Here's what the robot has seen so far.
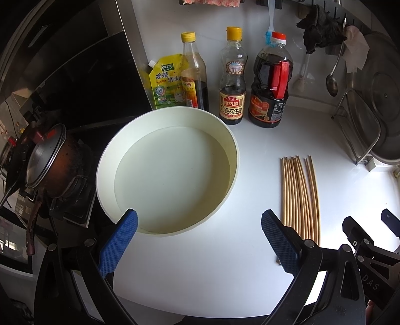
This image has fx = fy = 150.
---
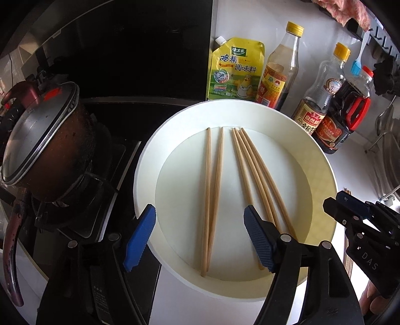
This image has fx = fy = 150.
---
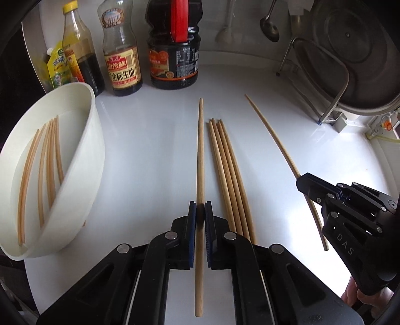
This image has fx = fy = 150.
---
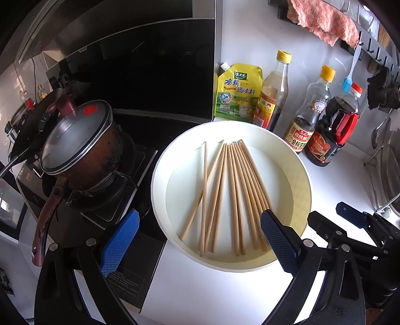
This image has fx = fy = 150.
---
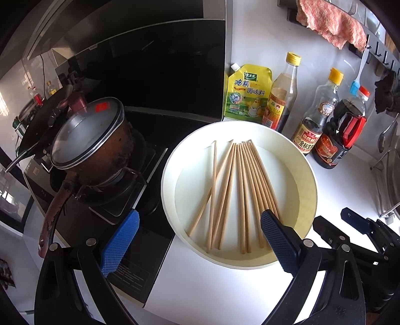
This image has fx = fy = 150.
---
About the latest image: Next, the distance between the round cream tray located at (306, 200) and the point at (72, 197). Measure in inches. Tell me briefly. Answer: Just about 23.0 in.
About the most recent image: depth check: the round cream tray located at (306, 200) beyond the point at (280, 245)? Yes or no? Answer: Yes
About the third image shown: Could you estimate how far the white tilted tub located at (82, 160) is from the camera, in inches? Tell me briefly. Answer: The depth is 4.5 in.
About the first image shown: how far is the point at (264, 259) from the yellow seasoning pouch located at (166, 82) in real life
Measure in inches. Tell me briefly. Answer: roughly 20.7 in
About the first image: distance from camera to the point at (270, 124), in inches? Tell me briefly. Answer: The camera is 15.1 in from the point at (270, 124).
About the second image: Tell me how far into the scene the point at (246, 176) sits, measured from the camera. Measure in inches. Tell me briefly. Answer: It's roughly 9.0 in from the lens.
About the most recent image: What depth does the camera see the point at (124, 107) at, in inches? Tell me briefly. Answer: 20.5 in.
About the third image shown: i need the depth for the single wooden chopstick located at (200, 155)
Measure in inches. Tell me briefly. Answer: The single wooden chopstick located at (200, 155) sits about 6.5 in away.
